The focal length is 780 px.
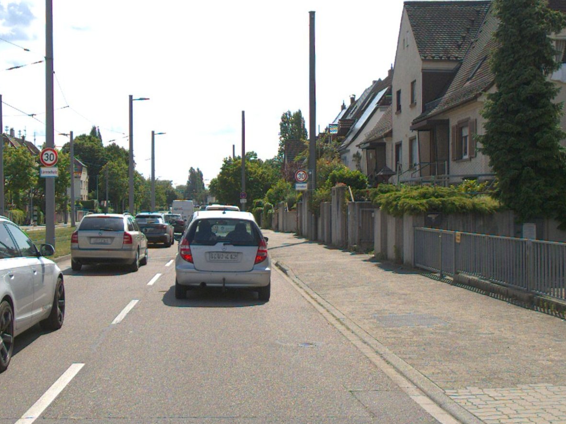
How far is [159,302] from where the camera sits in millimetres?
13260

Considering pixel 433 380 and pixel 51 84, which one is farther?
pixel 51 84

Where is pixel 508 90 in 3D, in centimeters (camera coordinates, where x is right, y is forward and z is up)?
(560, 1982, 288)

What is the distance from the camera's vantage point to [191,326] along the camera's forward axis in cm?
1058

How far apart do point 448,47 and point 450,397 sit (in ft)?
106

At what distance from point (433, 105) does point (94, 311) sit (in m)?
26.0

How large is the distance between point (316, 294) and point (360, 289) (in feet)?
3.09

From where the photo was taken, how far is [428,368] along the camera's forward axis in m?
7.87

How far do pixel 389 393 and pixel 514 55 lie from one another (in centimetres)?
1459

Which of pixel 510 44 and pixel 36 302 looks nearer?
pixel 36 302

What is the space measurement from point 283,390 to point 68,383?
1955mm

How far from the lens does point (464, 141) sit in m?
30.9

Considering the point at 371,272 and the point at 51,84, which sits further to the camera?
the point at 51,84

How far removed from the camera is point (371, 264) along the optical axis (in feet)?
70.7

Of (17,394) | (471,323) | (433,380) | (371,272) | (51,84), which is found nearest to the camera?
(17,394)

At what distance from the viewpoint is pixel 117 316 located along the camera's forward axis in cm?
1147

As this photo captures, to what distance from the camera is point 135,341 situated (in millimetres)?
9370

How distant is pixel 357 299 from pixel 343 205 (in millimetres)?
17749

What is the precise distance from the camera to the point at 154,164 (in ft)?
244

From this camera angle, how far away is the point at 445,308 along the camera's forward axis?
12.6m

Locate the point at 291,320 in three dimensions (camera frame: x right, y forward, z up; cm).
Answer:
(11, 1145, -152)

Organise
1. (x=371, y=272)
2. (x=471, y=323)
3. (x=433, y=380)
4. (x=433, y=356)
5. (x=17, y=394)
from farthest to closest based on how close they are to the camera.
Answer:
(x=371, y=272), (x=471, y=323), (x=433, y=356), (x=433, y=380), (x=17, y=394)

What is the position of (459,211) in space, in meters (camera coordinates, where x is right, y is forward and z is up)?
(4.53, 20.31, 0.02)
